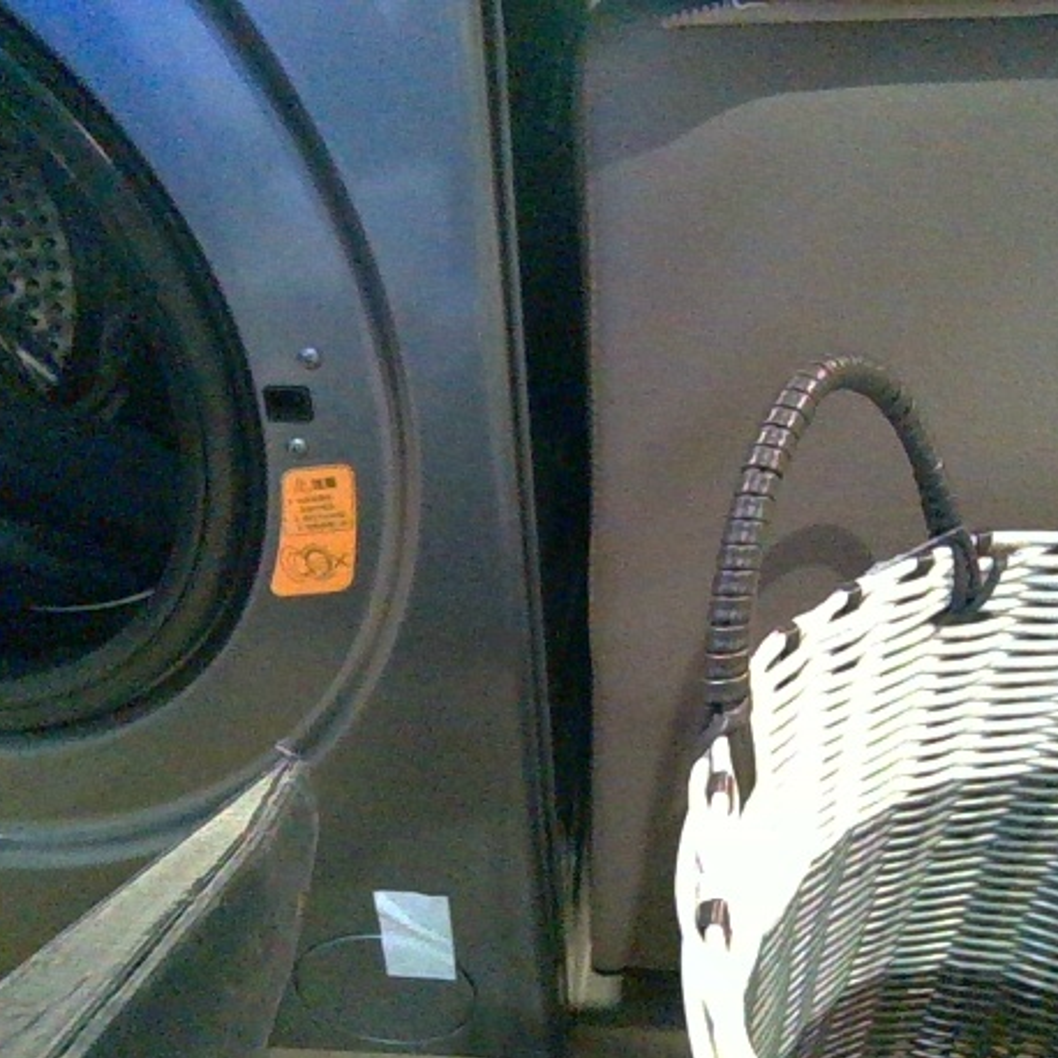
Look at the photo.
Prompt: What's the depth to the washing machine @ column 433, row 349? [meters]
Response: ~0.336 m

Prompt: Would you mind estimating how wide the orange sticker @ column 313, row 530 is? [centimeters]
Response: ~3.3 cm

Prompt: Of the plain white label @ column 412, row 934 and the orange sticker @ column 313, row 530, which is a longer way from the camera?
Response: The plain white label

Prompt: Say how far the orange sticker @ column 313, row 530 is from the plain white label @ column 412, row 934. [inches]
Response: ~9.7 in

